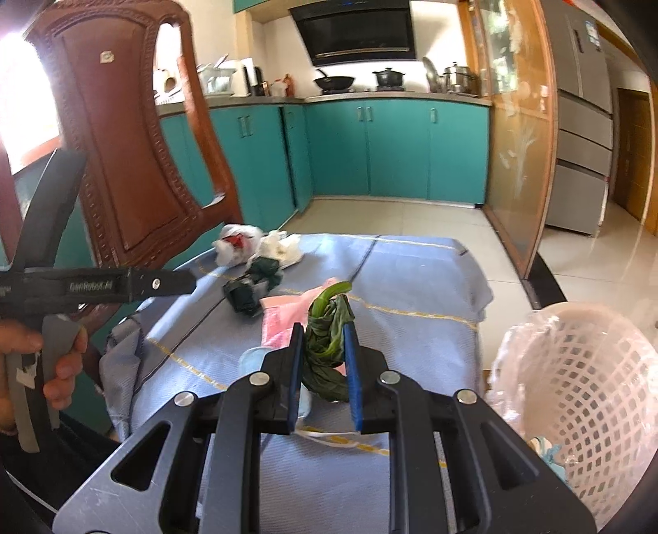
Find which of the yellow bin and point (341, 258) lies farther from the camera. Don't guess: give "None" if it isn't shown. None
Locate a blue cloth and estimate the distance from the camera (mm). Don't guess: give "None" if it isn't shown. (411, 296), 290 millimetres
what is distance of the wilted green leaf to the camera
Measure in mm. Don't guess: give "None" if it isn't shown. About 124 millimetres from the camera.
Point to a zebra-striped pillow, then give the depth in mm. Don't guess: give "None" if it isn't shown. None
